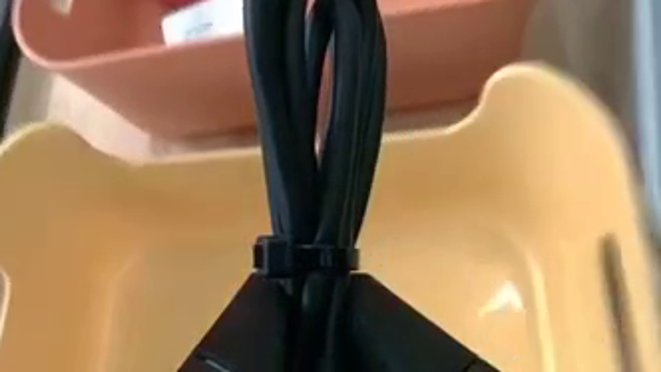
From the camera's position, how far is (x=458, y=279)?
24.4 centimetres

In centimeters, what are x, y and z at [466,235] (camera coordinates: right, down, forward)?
(5.1, 1.9, 25.0)

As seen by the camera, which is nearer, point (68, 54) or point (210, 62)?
point (210, 62)

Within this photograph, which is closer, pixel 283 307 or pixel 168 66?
pixel 283 307

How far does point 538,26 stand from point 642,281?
157mm

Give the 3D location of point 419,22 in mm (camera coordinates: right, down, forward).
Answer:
(28, -53, 212)

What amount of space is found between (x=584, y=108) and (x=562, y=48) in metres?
0.108

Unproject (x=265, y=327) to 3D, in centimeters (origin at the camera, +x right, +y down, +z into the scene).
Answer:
(-0.8, 1.8, 7.9)

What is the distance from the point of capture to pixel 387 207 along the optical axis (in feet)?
0.826

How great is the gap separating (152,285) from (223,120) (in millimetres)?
77

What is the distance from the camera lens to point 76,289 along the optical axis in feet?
0.829

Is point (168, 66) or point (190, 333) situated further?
point (190, 333)

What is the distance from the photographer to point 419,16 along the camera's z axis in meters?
0.210

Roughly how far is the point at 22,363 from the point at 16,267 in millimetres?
34

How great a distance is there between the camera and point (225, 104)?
0.261 meters

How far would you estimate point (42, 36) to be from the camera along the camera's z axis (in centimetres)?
24.9

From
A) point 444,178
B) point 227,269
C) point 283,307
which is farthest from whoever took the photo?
point 227,269

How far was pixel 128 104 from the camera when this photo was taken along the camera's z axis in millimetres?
258

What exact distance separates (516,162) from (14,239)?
177mm

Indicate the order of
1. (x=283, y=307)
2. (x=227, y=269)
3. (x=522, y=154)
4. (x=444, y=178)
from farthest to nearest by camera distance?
(x=227, y=269)
(x=444, y=178)
(x=522, y=154)
(x=283, y=307)

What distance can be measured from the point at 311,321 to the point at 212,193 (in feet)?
0.553

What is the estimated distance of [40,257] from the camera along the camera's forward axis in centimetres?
23.5

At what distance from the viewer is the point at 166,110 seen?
0.863 ft
